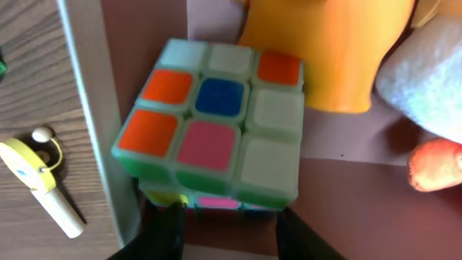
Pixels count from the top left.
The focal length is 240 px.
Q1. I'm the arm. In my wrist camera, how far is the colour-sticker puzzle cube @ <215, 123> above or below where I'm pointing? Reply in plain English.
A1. Roughly 4.1 centimetres up.

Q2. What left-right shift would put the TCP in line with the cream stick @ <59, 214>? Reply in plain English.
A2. I'd say 14.7 centimetres to the left.

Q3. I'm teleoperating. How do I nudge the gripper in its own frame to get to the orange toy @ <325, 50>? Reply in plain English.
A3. 3.5 centimetres to the right, 6.1 centimetres up and 2.0 centimetres forward.

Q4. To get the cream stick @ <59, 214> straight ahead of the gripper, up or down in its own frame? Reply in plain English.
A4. The gripper should go down.

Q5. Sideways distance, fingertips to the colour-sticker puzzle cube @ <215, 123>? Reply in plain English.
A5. 0.4 centimetres to the left, approximately.

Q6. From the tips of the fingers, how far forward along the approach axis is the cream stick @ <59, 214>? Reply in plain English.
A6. About 7.6 centimetres along the axis.

